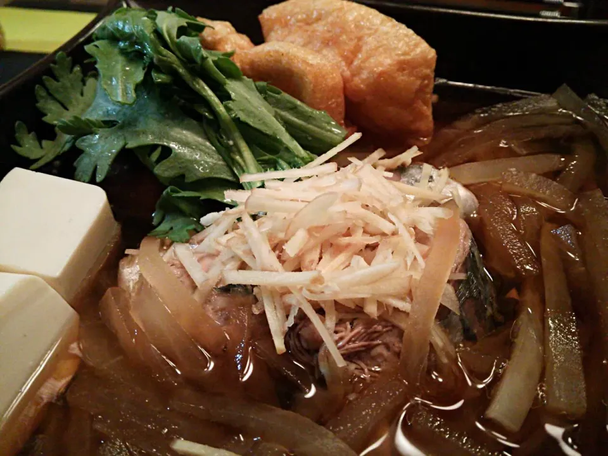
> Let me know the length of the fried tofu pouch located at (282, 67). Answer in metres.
It measures roughly 0.054 m.
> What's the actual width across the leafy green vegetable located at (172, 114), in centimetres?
Roughly 6.7 cm.
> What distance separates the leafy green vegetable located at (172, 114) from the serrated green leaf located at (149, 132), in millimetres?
I get 9 mm.
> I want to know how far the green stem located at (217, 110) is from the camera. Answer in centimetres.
Maybe 20.9 cm.
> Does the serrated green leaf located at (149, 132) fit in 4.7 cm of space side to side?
yes
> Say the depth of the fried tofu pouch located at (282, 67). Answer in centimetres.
Approximately 22.3 cm.
